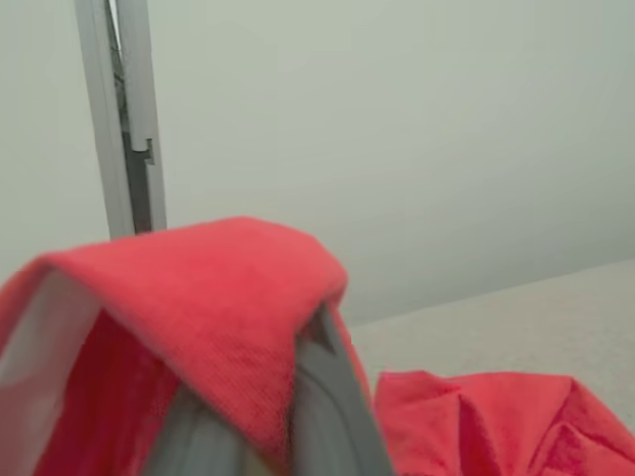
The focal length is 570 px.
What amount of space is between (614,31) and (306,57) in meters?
0.57

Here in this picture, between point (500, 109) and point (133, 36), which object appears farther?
point (500, 109)

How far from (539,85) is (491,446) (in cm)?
81.0

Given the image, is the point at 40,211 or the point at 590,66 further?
the point at 590,66

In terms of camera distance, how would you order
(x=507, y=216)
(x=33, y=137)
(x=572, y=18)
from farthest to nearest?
(x=507, y=216) > (x=572, y=18) > (x=33, y=137)

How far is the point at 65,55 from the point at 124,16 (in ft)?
0.26

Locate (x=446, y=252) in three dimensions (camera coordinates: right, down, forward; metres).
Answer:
(0.222, 0.024, 0.992)

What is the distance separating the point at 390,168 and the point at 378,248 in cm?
13.5

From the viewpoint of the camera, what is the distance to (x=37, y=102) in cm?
60.8

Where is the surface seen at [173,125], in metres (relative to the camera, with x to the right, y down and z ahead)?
(-0.181, -0.142, 0.688)

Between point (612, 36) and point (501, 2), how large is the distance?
256mm

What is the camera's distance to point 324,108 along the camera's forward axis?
2.541 ft

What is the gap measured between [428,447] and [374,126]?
0.63 metres

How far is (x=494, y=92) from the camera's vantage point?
0.90 meters

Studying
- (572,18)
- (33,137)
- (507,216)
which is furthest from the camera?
(507,216)

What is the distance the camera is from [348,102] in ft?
2.59

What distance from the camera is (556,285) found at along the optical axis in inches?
25.69

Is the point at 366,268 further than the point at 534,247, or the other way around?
the point at 534,247

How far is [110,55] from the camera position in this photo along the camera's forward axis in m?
0.63

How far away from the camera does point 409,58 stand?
80.2 centimetres

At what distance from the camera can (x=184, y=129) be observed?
69.7cm

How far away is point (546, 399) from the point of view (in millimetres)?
297

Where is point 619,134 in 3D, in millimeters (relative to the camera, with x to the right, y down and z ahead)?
(558, -193, 1073)
